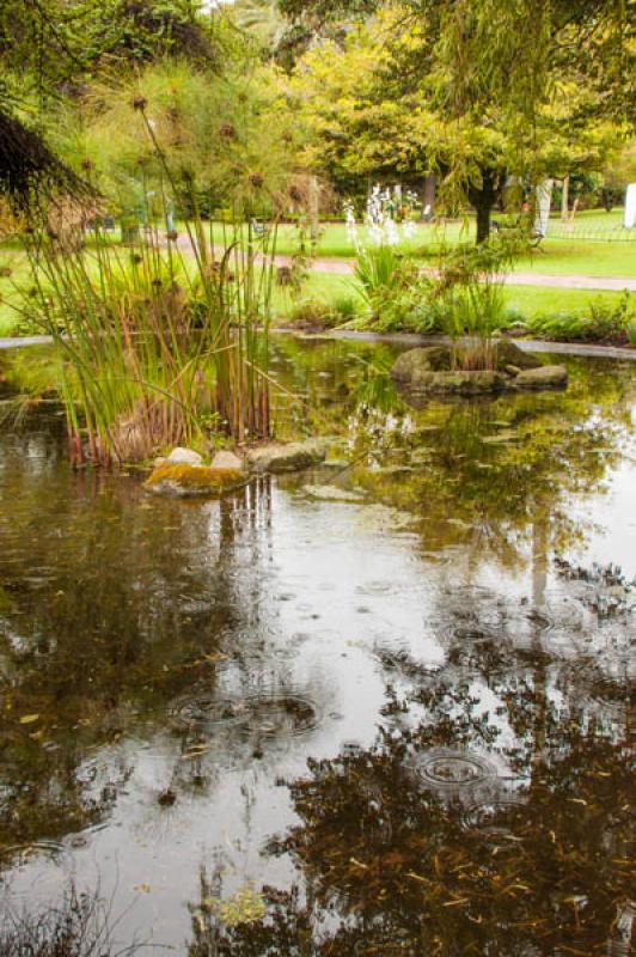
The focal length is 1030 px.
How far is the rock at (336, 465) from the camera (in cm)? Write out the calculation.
Endpoints: (322, 464), (349, 464)
True size ≈ 21.1 cm
Size in pixels = 349 − 322 = 27 px
Depth = focal length × true size ÷ size in pixels = 1030 × 21.1 ÷ 27 = 804.9 cm
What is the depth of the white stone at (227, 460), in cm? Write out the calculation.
Endpoints: (211, 459), (243, 462)
True size ≈ 23.8 cm
Size in pixels = √((243 − 211)² + (462 − 459)²) = 32 px
Depth = focal length × true size ÷ size in pixels = 1030 × 23.8 ÷ 32 = 766.1 cm
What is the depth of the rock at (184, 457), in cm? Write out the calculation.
Endpoints: (166, 457), (202, 461)
True size ≈ 26.8 cm
Size in pixels = √((202 − 166)² + (461 − 457)²) = 36 px
Depth = focal length × true size ÷ size in pixels = 1030 × 26.8 ÷ 36 = 766.8 cm
